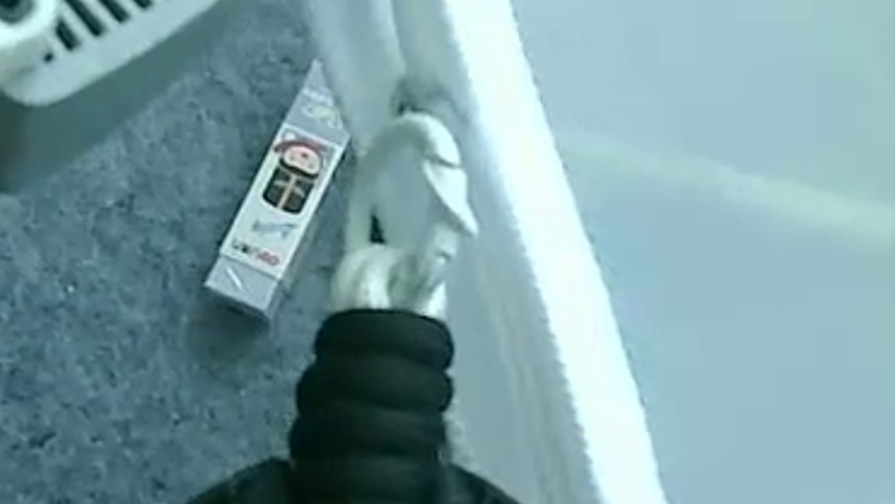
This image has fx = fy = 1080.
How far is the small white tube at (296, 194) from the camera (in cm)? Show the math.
Physical size ≈ 1.6 cm
Edge pixels: (256, 175), (319, 205)
Size in pixels = √((319 - 256)² + (205 - 175)²) = 70 px
Depth = focal length · physical size / size in pixels = 1080 · 1.6 / 70 = 24.7 cm
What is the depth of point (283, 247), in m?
0.25
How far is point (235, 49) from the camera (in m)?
0.27
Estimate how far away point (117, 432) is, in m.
0.25
